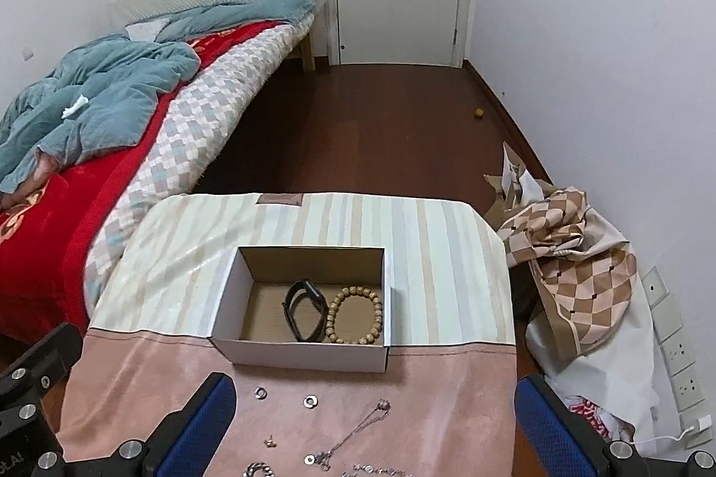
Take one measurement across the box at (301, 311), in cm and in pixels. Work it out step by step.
Physical span ≈ 13.6 cm
Edges: (300, 368), (303, 247)
Apparent span = √((303 − 300)² + (368 − 247)²) = 121 px
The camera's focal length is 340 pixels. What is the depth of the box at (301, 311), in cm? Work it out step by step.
Distance = focal length × physical span / apparent span = 340 × 13.6 / 121 = 38.2 cm
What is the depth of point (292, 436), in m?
0.323
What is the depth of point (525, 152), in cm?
136.1
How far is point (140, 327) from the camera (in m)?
0.386
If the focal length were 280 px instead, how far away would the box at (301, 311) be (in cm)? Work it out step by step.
Distance = focal length × physical span / apparent span = 280 × 13.6 / 121 = 31.5 cm
